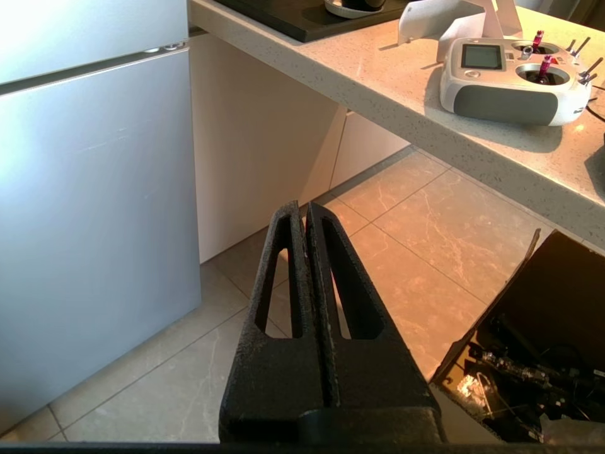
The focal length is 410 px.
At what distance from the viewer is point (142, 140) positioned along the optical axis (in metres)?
0.712

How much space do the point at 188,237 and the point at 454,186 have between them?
1221 millimetres

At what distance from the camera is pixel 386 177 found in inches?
68.73

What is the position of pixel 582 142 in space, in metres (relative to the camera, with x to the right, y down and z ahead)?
(0.316, -0.095, 0.478)

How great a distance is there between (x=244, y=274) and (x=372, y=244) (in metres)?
0.476

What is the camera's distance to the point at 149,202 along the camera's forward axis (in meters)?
0.809

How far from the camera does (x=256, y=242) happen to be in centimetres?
137.9

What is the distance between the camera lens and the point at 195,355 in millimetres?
1098

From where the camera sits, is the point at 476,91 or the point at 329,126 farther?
the point at 329,126

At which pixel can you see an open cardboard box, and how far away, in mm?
[570, 340], 1114 mm

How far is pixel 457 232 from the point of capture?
5.111 feet

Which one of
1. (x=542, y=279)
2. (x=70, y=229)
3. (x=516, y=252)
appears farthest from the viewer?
(x=516, y=252)

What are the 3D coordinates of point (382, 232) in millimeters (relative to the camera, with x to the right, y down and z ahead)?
(290, 23, 1517)

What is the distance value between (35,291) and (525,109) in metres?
0.829

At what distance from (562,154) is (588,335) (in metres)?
0.844

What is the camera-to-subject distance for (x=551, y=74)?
0.468m

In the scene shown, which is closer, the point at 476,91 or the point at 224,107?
the point at 476,91

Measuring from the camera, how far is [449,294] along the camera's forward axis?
135.3cm
